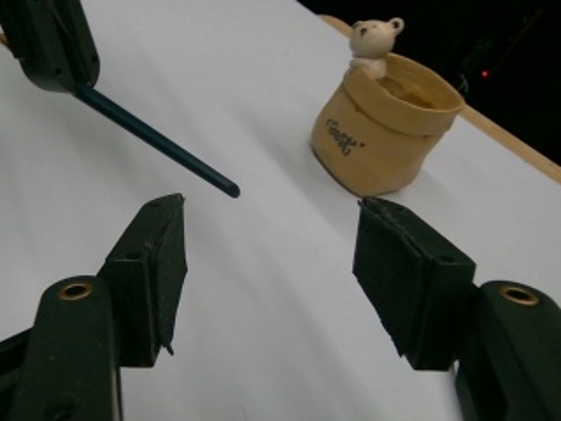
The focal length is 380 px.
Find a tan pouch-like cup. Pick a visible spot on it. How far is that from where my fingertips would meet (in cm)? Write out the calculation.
Where the fingertips would meet: pixel (267, 232), depth: about 11.2 cm
Tan pouch-like cup: pixel (386, 118), depth: about 23.4 cm
Forward = object depth - fingertip depth = 23.4 - 11.2 = 12.2 cm
Right of the fingertips: about 8.3 cm
Down from the fingertips: about -6.3 cm
Straight-line distance = sqrt(forward^2 + right^2 + down^2) = sqrt(12.2^2 + 8.3^2 + (-6.3)^2) = 16.0 cm
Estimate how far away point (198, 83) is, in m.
0.339
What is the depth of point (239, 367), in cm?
17.1
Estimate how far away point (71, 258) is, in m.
0.190
